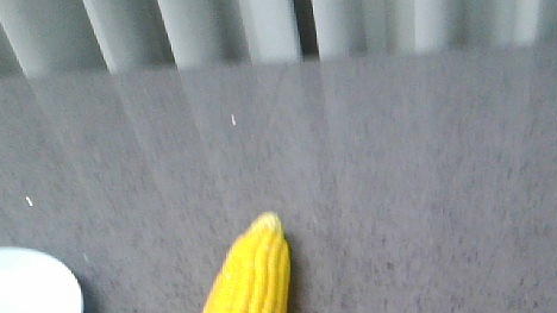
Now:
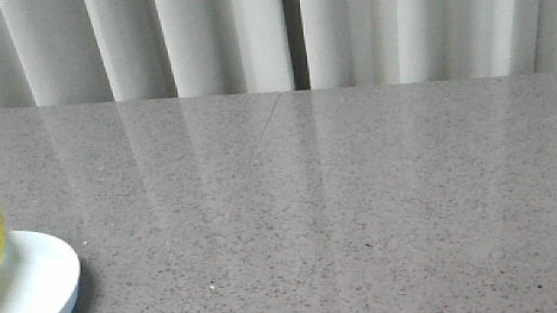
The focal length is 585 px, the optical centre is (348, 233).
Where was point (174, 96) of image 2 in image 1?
[172, 66]
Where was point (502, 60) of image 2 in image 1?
[529, 25]
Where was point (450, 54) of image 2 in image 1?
[471, 17]
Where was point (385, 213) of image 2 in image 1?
[406, 224]
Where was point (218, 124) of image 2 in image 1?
[221, 102]
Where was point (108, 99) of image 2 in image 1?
[101, 68]
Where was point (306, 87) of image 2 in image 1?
[314, 56]
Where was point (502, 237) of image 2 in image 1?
[535, 258]
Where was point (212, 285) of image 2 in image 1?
out of view
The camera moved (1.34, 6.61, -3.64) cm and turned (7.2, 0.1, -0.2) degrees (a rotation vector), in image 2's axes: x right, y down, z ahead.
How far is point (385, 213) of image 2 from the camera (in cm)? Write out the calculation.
Match in image 1: (406, 224)
Lens distortion: small
Corrected for the turn = (406, 224) rotated by (-7.2, -0.1, 0.2) degrees = (405, 298)
Parallax in y = 298 - 213 = 85 px
Pixels from centre = 298 - 233 = 65 px
Depth = (focal length × move down - pixels from centre × move ahead) / parallax = (585 × 6.61 - 65 × (-3.64)) / 85 = (3866.85 - (-236.6)) / 85 = 4103.45 / 85 = 48.3 cm
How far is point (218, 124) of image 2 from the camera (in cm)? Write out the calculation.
Match in image 1: (221, 102)
Lens distortion: small
Corrected for the turn = (221, 102) rotated by (-7.2, -0.1, 0.2) degrees = (223, 177)
Parallax in y = 177 - 124 = 53 px
Pixels from centre = 177 - 233 = -56 px
Depth = (focal length × move down - pixels from centre × move ahead) / parallax = (585 × 6.61 - (-56) × (-3.64)) / 53 = (3866.85 - 203.84) / 53 = 3663.01 / 53 = 69.1 cm
